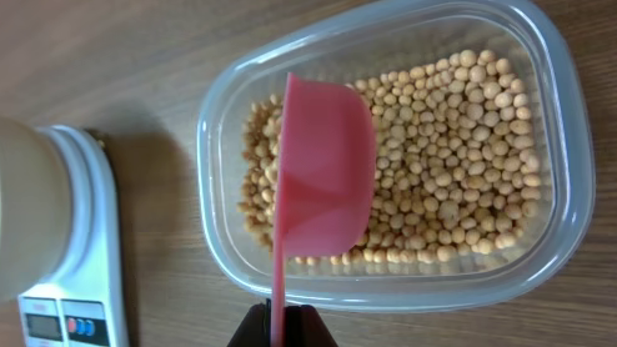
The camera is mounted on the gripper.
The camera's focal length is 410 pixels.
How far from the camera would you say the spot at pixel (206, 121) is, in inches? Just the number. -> 7.9
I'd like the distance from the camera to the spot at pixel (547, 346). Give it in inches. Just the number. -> 7.5
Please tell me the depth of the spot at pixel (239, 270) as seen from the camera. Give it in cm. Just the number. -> 18.9
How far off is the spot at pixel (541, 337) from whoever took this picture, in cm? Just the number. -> 19.2
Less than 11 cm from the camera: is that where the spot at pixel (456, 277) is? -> no
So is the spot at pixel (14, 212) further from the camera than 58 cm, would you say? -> no
